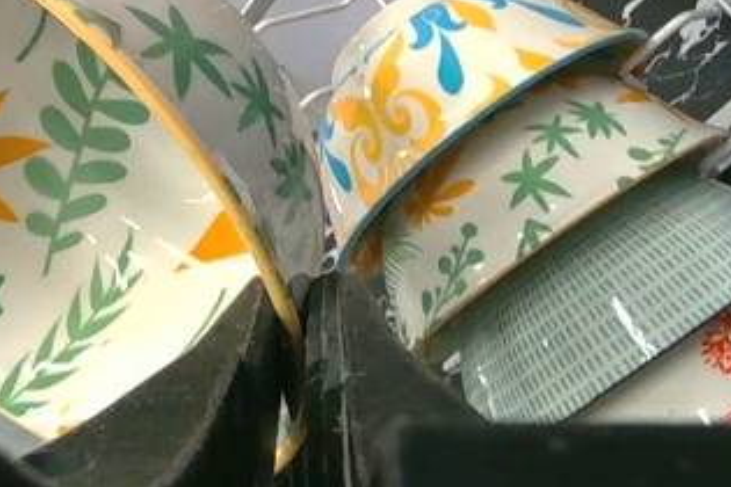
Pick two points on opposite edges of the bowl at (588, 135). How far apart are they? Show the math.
Real size ≈ 8.9 cm
Edge pixels: (387, 275), (651, 95)
Apparent size = √((651 - 387)² + (275 - 95)²) = 320 px
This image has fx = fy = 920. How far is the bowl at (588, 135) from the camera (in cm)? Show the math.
Depth = focal length · real size / apparent size = 920 · 8.9 / 320 = 25.6 cm
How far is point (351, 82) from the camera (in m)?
0.27
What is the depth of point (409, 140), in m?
0.24
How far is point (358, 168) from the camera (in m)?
0.25
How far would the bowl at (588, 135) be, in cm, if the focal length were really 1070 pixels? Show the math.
Depth = focal length · real size / apparent size = 1070 · 8.9 / 320 = 29.8 cm
